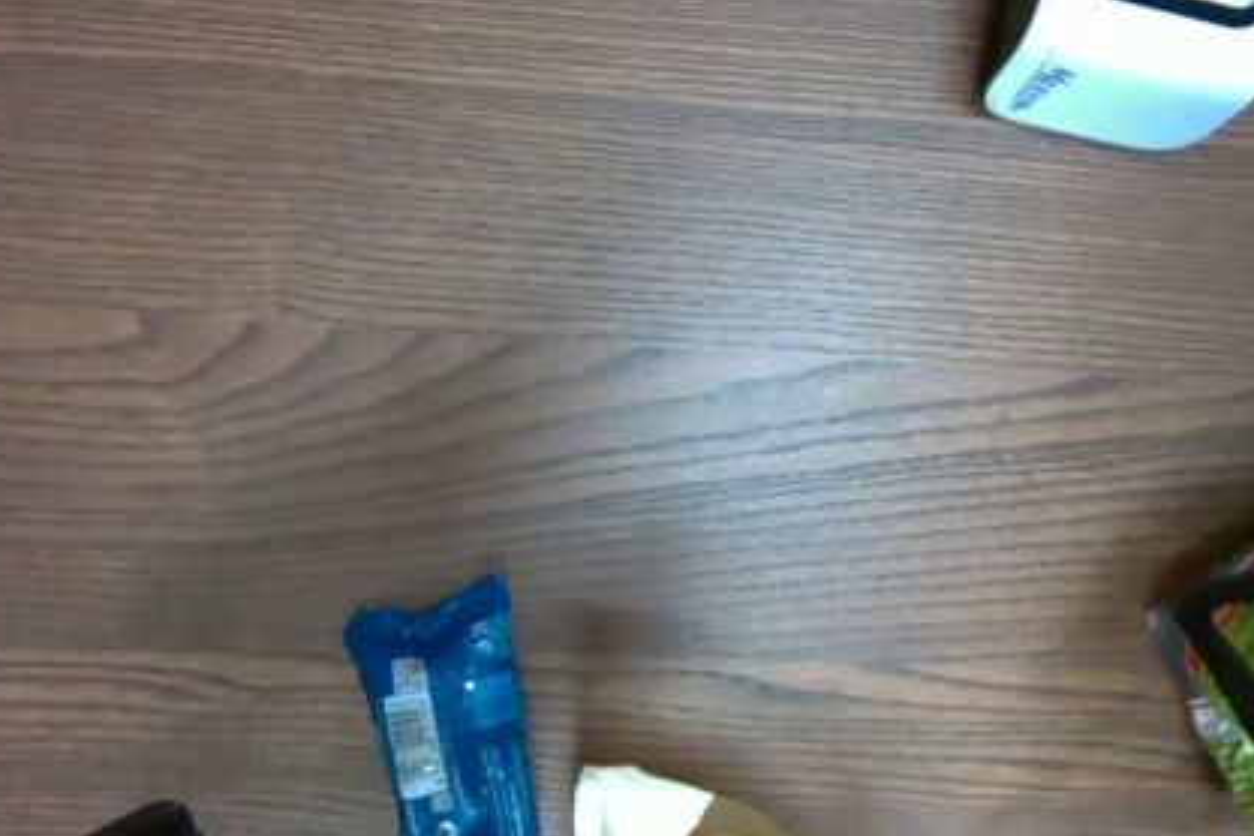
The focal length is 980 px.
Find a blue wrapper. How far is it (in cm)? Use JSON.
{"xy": [431, 654], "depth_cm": 34.7}
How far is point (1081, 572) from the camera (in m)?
0.401
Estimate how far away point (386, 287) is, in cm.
35.9
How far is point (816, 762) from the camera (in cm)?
39.2
